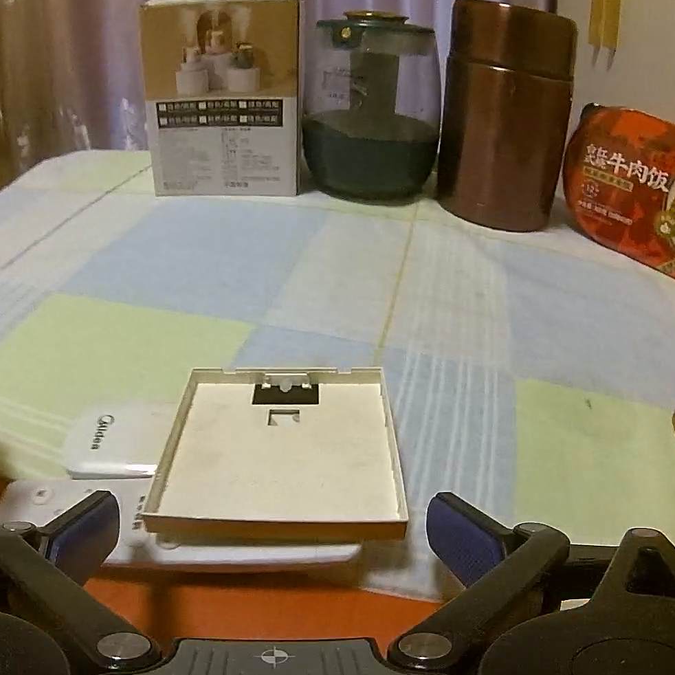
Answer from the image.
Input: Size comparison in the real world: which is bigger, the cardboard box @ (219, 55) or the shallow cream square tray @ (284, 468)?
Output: the cardboard box
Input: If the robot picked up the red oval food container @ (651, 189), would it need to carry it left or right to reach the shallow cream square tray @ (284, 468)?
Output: left
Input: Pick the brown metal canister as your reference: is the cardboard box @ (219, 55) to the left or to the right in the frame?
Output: left
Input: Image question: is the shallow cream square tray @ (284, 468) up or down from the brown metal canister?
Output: down
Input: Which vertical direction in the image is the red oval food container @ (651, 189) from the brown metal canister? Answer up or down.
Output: down
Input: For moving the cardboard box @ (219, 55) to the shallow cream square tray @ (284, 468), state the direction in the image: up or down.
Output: down
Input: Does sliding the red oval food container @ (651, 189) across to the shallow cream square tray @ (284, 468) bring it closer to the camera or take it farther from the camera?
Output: closer
